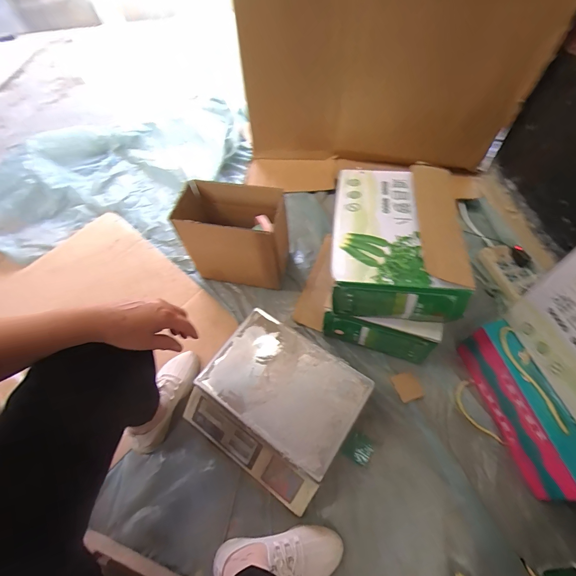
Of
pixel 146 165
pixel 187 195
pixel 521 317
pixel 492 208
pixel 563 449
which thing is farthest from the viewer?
pixel 146 165

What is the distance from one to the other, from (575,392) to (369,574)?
20.53 inches

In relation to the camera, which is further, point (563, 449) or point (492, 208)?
point (492, 208)

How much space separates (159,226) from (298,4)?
783mm

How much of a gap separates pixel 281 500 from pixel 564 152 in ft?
3.779

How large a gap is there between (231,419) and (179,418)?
16.7cm

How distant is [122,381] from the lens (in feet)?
2.110

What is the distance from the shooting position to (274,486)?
0.660 m

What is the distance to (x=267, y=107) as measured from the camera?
1088mm

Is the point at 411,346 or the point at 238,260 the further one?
the point at 238,260

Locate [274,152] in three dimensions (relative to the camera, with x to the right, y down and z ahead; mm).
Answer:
(-53, -536, 1247)

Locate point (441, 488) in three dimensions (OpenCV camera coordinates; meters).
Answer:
(0.315, 0.412, 0.647)

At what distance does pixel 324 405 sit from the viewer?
0.671m

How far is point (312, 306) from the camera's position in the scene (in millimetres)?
890

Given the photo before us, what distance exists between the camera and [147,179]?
4.110 feet

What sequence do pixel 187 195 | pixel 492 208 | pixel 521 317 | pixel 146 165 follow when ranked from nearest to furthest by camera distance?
pixel 521 317 < pixel 187 195 < pixel 492 208 < pixel 146 165

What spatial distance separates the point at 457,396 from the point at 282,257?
22.21 inches

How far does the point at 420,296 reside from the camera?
60.1 cm

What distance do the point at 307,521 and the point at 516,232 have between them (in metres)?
1.022

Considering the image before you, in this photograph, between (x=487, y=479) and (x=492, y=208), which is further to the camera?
(x=492, y=208)

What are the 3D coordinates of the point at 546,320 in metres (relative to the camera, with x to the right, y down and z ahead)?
(0.503, 0.063, 0.613)

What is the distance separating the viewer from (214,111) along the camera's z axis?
4.739ft

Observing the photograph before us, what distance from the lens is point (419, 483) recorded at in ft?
2.170
